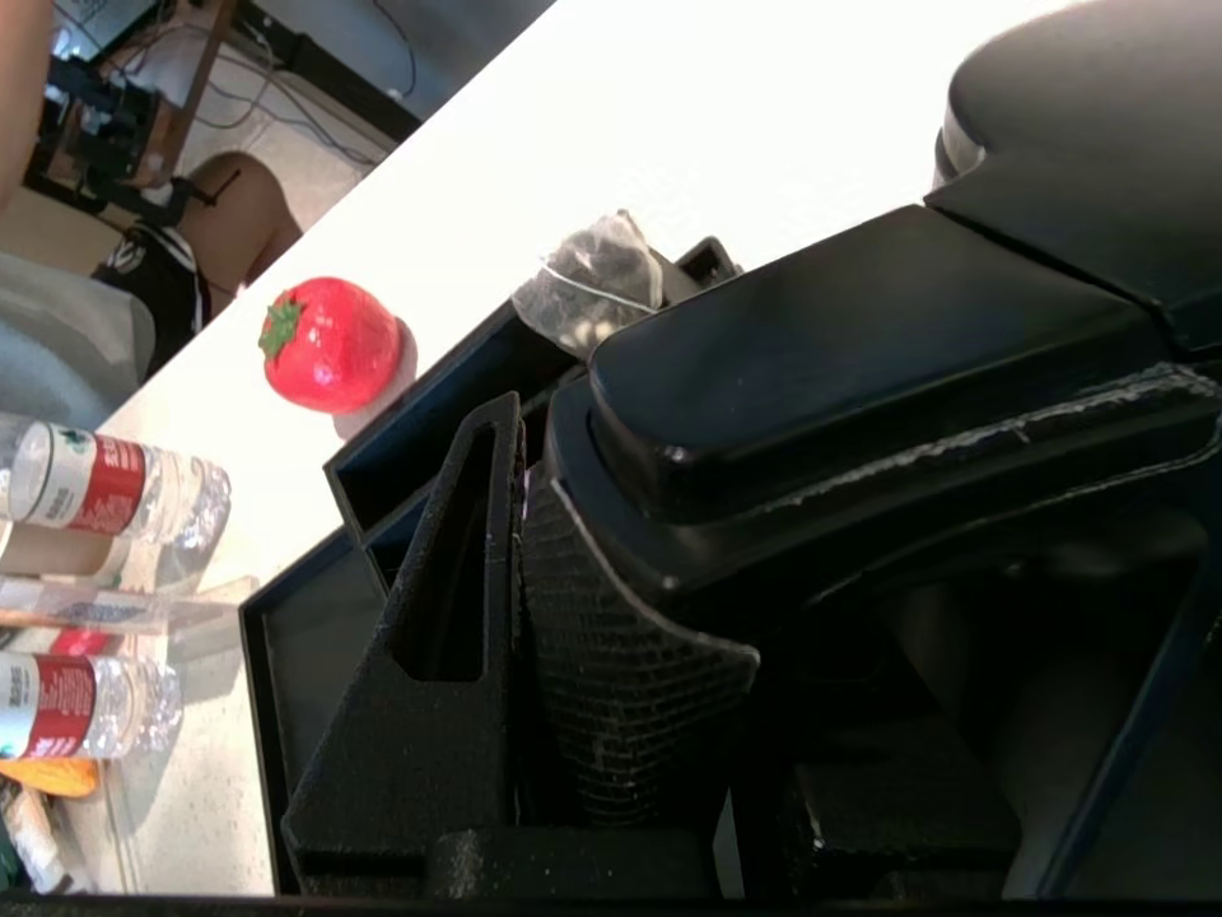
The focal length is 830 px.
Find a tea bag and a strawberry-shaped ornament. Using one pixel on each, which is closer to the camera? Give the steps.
Tea bag: at (600, 275), depth: about 26.7 cm
Strawberry-shaped ornament: at (334, 344), depth: about 44.4 cm
Comparison: 26.7 < 44.4
Closer to the camera: tea bag
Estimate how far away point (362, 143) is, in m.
1.490
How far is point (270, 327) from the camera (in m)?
0.462
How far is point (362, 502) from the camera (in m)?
0.351
